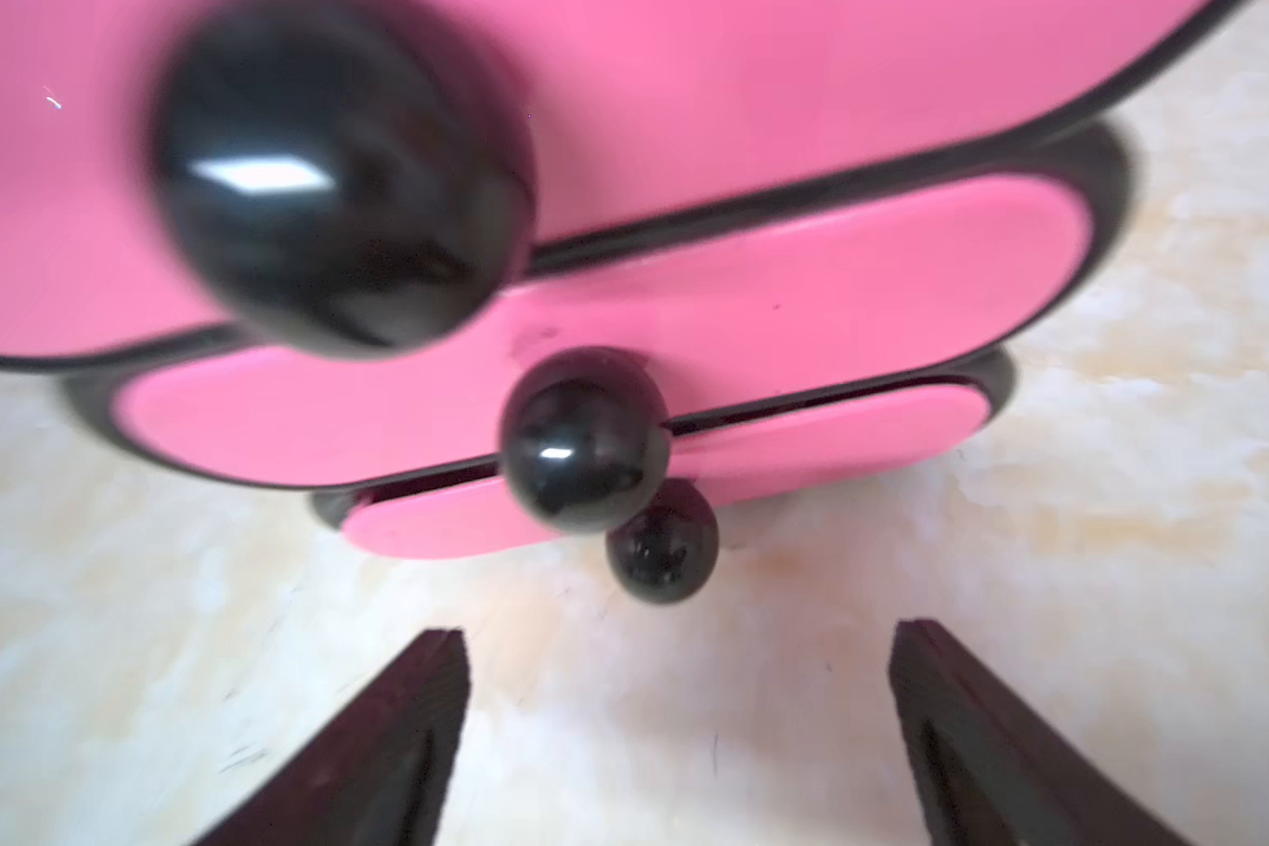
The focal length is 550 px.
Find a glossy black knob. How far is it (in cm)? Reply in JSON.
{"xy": [339, 158], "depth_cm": 4.8}
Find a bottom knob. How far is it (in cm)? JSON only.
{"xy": [665, 545], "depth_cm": 13.3}
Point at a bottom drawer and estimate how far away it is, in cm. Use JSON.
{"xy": [855, 437], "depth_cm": 13.6}
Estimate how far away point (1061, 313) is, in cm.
19.3
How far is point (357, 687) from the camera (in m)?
0.181
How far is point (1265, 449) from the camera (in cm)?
16.1
